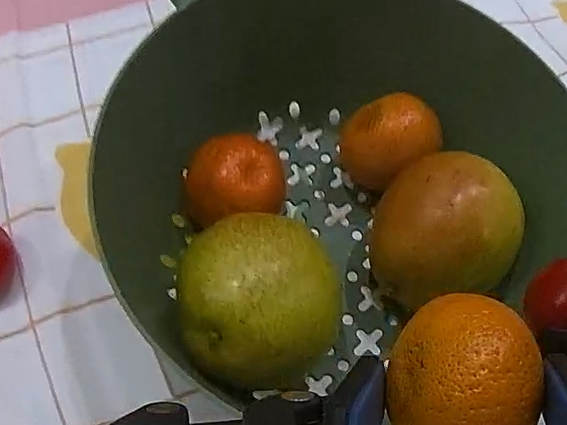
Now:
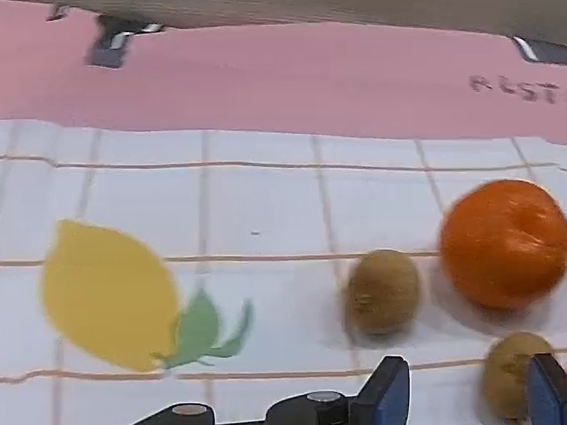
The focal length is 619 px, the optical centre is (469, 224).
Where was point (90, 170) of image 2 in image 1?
out of view
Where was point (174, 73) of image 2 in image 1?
out of view
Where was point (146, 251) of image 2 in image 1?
out of view
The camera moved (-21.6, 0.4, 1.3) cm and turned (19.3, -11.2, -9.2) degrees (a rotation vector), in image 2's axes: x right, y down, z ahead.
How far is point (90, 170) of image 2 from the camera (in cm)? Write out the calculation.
In image 1: out of view, so can't triangulate
Estimated depth ≈ 21.3 cm
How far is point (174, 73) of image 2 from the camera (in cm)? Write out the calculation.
In image 1: out of view, so can't triangulate
Estimated depth ≈ 26.4 cm
